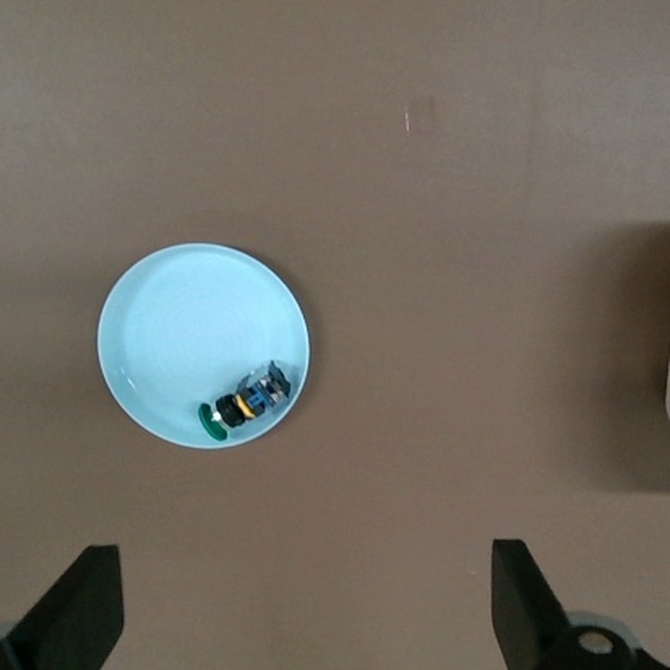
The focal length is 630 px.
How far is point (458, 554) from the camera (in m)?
0.606
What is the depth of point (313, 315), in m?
0.560
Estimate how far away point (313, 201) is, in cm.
54.0
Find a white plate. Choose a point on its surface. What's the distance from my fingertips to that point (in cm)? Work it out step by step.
Where the fingertips would meet: pixel (311, 554), depth: about 16.4 cm
White plate: pixel (195, 317), depth: about 55.8 cm
Forward = object depth - fingertip depth = 55.8 - 16.4 = 39.4 cm
Right of the fingertips: about -12.7 cm
Down from the fingertips: about -6.2 cm
Straight-line distance = sqrt(forward^2 + right^2 + down^2) = sqrt(39.4^2 + (-12.7)^2 + (-6.2)^2) = 41.9 cm
